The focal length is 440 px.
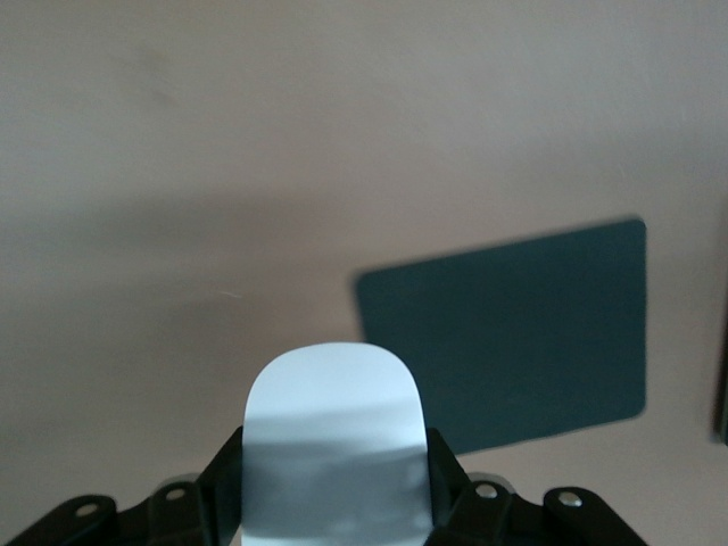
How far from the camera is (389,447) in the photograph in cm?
14.6

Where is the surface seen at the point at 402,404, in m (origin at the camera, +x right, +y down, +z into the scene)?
(0.012, 0.043, 0.150)

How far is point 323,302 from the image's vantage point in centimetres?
29.8

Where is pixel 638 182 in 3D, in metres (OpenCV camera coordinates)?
(0.180, -0.063, 0.291)

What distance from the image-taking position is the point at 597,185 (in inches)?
11.39

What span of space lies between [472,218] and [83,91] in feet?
0.800

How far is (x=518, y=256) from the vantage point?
300mm

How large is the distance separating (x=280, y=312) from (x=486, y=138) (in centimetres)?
17.4

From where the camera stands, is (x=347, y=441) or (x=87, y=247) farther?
(x=87, y=247)

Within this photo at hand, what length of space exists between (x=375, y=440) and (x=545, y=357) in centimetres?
22.0

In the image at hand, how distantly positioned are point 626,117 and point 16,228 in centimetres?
38.6

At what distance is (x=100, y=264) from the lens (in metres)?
0.279

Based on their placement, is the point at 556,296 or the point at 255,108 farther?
the point at 556,296

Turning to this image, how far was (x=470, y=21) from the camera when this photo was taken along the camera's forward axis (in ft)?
0.833

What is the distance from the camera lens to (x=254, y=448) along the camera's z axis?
145 mm

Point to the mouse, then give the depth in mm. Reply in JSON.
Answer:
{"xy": [333, 420], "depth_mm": 148}

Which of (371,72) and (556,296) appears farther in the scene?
(556,296)

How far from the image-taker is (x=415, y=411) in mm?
150
